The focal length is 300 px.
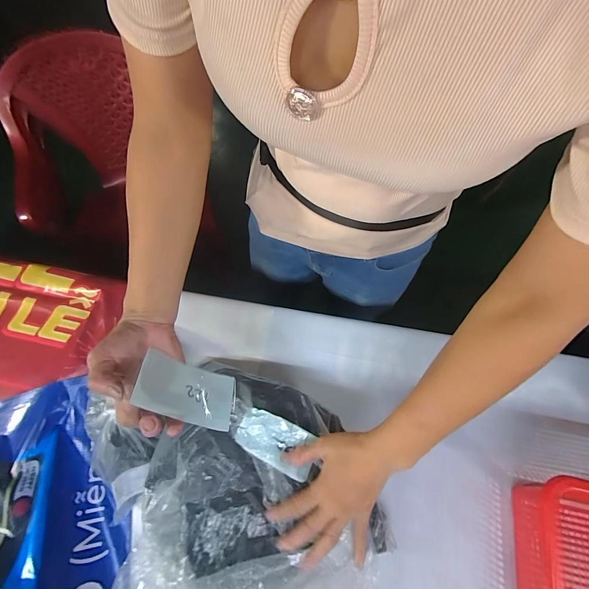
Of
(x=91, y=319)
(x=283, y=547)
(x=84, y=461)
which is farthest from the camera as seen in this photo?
(x=91, y=319)

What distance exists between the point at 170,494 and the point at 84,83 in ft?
3.397

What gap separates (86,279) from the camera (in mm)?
545

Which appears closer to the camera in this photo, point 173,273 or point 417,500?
point 173,273

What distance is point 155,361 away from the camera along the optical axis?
0.301 m

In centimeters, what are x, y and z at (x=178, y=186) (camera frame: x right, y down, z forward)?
(-12.0, -11.2, 31.4)

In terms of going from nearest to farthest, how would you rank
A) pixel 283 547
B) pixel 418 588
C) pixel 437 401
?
pixel 437 401, pixel 283 547, pixel 418 588

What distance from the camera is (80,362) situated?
1.606 ft

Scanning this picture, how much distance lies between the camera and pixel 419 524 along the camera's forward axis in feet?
1.329

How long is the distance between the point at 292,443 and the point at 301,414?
0.119ft

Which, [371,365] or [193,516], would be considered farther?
[371,365]

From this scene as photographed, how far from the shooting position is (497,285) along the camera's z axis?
286 mm

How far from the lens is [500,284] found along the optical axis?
0.927 feet

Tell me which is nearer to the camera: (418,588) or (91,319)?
(418,588)

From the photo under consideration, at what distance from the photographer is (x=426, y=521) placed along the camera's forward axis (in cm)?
40.5

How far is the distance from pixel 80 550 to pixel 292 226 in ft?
1.669

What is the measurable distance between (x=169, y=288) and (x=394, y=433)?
0.281 m

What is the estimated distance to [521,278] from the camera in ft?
0.847

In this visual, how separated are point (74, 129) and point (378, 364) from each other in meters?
1.084

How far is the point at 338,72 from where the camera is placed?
0.173 meters

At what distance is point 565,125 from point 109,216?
3.935 feet

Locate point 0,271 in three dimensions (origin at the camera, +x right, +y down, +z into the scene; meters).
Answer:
(-0.568, -0.044, 0.581)

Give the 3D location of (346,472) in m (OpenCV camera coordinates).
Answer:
(0.055, 0.187, 0.320)
